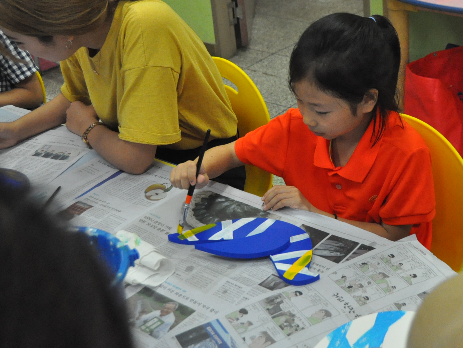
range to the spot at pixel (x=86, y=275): 0.8 meters
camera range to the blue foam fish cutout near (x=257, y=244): 1.4 meters
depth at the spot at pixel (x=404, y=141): 1.5 meters
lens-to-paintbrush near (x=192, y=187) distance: 1.5 meters
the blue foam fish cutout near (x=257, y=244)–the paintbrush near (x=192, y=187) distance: 0.2 meters
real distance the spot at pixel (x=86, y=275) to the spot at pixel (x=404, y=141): 0.9 meters
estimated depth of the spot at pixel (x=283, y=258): 1.4 meters
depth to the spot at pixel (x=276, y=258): 1.4 meters
